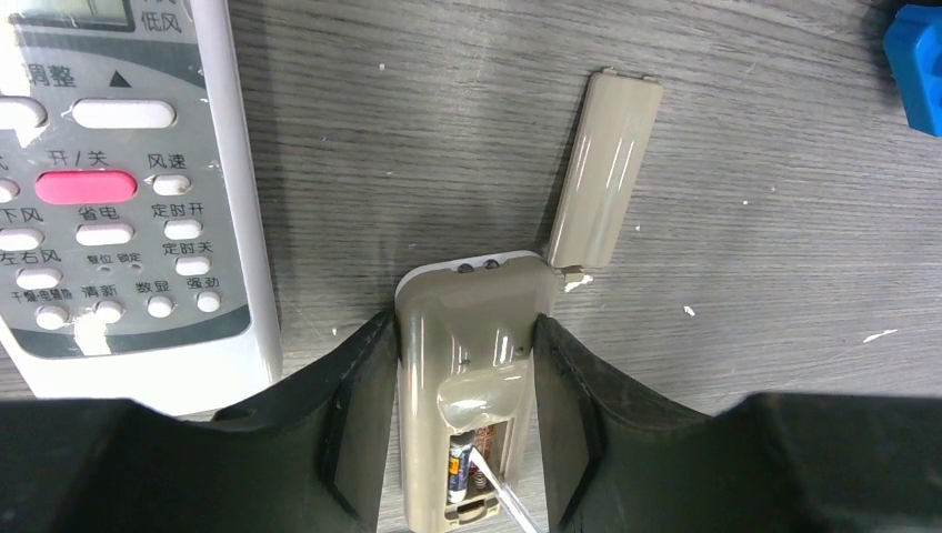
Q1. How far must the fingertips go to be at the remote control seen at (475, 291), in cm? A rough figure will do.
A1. 2cm

